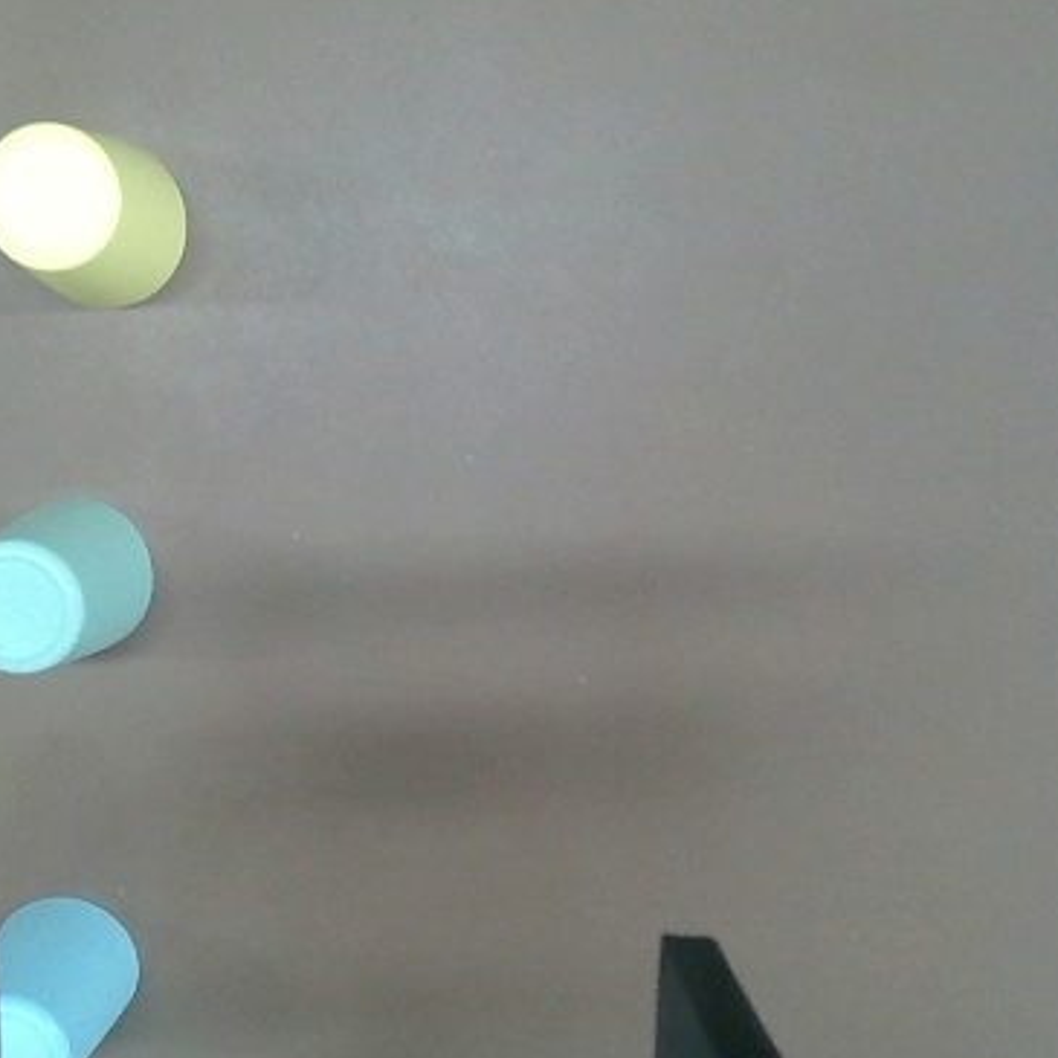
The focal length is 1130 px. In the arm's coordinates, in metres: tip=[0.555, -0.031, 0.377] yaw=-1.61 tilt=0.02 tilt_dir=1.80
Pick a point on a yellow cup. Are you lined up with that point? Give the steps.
Yellow cup: pixel (79, 207)
Where the gripper would land: (399, 581)
Error right in the picture ≈ -0.121 m
Error up in the picture ≈ 0.160 m
Picture right, in the arm's axes = (cos(yaw), sin(yaw)) = (cos(-1.61), sin(-1.61)) = (-0.039, -0.999)
Picture up, in the arm's axes = (-sin(yaw), cos(yaw)) = (0.999, -0.039)
Move = error right * picture right + error up * picture up = -0.121 * (-0.039, -0.999) + 0.160 * (0.999, -0.039) = (0.165, 0.115) m
Target = tip + move = (0.555, -0.031) + (0.165, 0.115) = (0.720, 0.084) m
Length of the move = sqrt(0.165^2 + 0.115^2) = 0.201 m
Lined up (within 0.02 m)? 0.201 >= 0.02, so no
